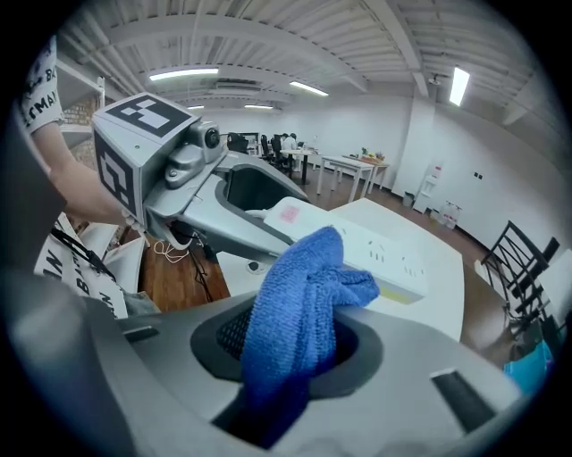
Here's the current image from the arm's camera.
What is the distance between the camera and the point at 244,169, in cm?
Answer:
13.0 centimeters
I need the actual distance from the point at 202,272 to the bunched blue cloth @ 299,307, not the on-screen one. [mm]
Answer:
1441 millimeters
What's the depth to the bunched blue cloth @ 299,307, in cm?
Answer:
6.1 centimeters
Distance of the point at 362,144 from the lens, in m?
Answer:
3.153 meters
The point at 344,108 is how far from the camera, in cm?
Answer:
304.7 centimeters
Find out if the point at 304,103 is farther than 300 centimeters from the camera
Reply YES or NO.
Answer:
YES
